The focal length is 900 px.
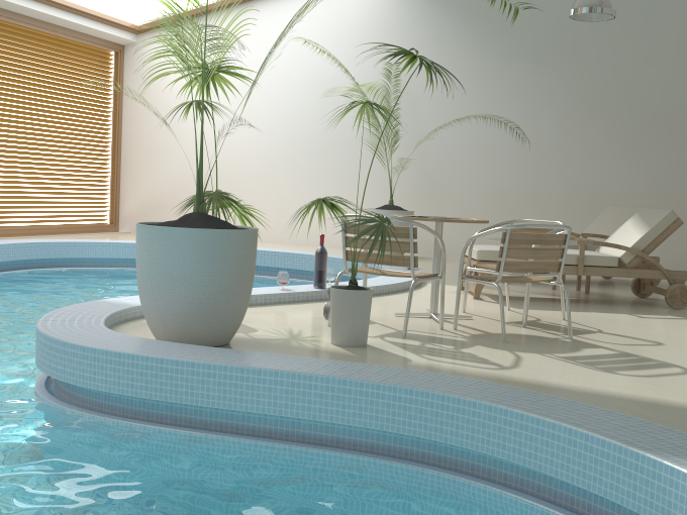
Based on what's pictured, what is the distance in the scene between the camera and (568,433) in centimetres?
321

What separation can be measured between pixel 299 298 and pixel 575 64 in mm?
6973

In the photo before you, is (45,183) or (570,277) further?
(45,183)

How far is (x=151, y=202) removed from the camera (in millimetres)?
14466

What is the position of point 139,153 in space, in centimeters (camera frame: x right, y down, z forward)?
(-327, -167, 1448)

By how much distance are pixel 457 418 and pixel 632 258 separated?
4.68 m

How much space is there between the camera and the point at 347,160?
1334 cm

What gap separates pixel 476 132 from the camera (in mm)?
12685

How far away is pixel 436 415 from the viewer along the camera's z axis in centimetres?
366

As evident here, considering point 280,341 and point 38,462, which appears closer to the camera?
point 38,462

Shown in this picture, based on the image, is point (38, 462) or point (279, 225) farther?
point (279, 225)

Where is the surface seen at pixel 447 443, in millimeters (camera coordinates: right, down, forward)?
(435, 782, 3749)

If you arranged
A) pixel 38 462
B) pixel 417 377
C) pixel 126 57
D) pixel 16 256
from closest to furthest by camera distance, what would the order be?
pixel 38 462, pixel 417 377, pixel 16 256, pixel 126 57

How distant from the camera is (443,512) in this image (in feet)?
10.6

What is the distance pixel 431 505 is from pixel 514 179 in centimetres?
969

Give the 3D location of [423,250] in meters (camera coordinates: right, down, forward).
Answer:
(1.17, -0.10, 13.03)

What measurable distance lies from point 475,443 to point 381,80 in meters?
10.1

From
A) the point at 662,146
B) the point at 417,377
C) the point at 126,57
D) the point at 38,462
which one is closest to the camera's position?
the point at 38,462

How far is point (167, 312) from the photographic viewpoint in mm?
4679

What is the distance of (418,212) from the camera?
13.0 metres

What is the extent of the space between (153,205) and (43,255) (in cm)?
381

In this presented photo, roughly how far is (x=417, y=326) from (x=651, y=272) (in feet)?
9.37

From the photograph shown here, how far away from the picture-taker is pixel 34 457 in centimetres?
362
